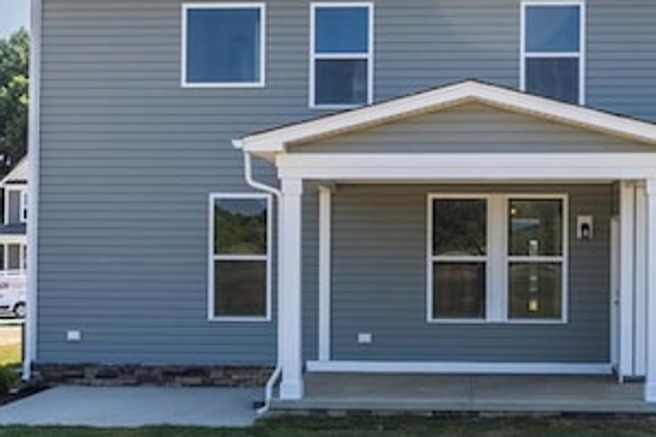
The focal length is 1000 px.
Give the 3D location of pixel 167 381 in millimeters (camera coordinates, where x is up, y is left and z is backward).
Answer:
(-2073, 2033, -13548)

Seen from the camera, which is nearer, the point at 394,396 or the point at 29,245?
the point at 394,396

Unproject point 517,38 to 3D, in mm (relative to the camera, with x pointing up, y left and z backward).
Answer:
(2357, -2466, -12788)

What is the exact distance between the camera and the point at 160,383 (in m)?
13.6

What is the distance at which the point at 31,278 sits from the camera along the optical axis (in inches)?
544

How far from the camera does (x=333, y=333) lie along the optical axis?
13226mm

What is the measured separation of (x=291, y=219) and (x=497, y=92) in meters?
2.63

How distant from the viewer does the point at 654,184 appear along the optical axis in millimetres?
10405

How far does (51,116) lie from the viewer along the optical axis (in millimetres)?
13846

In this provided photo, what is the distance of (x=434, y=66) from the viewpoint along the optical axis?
511 inches

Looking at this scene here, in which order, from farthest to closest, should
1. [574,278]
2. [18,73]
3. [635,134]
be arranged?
[18,73], [574,278], [635,134]

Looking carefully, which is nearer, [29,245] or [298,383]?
[298,383]

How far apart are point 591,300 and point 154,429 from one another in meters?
5.58

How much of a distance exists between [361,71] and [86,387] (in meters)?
5.36

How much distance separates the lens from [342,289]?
13.2 meters

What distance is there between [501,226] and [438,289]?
116 centimetres

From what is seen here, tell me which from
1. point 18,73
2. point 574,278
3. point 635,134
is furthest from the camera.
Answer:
point 18,73

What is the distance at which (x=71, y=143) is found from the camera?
1384 centimetres

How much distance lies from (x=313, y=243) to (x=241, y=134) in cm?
174

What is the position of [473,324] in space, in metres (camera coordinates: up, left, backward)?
(-1.36, -1.87, -12.92)

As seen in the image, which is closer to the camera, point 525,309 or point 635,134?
point 635,134

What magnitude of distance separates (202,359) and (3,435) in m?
3.34

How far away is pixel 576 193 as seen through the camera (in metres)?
12.6
